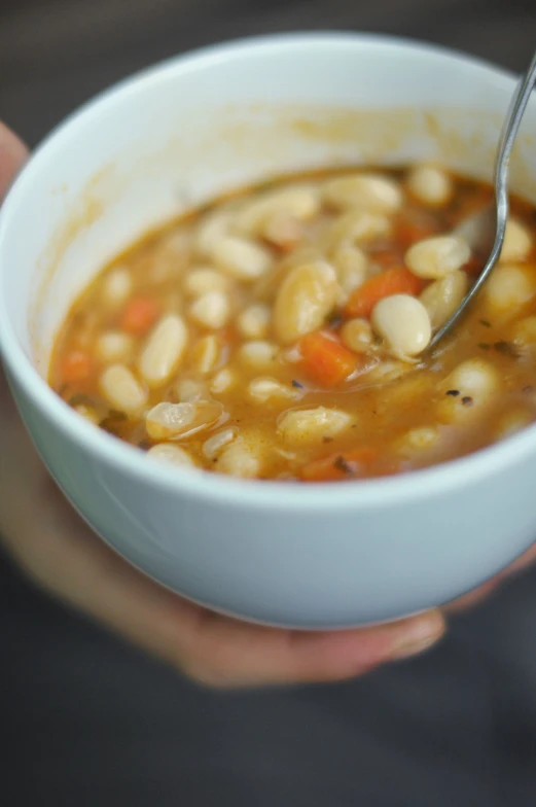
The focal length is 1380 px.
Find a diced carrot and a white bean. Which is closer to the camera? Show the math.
Diced carrot: pixel (340, 465), depth ≈ 24.7 cm
White bean: pixel (277, 206), depth ≈ 30.8 cm
Comparison: 24.7 < 30.8
Answer: diced carrot
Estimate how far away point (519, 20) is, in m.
0.381
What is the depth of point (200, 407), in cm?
26.6
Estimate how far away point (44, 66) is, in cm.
37.6
